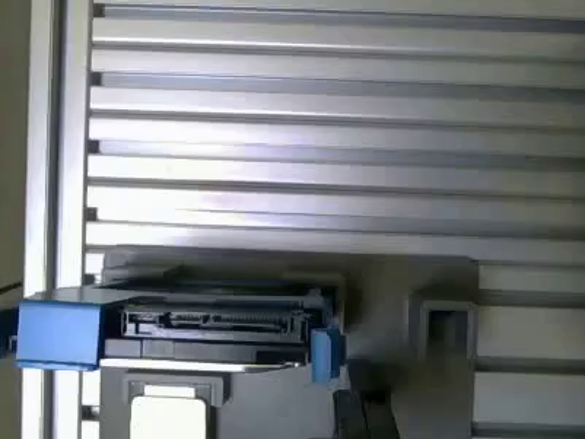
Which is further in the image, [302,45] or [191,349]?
[302,45]

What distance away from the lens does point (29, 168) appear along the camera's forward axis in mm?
347

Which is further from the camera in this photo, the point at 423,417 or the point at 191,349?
the point at 423,417

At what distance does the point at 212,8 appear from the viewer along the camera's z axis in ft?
1.13

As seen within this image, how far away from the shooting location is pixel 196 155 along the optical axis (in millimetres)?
342

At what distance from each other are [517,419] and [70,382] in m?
0.26

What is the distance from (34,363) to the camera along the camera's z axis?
18.4 cm

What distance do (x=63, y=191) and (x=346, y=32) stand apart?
7.49 inches

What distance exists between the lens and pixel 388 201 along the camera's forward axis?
33.3 cm

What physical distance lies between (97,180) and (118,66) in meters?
0.07

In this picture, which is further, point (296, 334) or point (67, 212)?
point (67, 212)

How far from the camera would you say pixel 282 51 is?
33.9 centimetres

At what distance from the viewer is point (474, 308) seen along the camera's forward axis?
0.29 meters

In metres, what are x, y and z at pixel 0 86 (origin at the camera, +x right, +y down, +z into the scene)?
(-0.570, -0.259, 1.155)

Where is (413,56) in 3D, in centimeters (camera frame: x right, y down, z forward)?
(7.0, -9.4, 33.4)

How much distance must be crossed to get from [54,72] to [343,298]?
0.709 feet

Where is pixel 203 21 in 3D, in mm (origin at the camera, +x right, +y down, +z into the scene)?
(-52, -116, 343)

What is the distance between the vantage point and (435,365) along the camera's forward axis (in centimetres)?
32.5

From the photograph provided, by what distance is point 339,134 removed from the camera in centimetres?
33.6

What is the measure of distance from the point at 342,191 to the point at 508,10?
0.464 ft

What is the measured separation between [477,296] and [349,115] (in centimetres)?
12.8
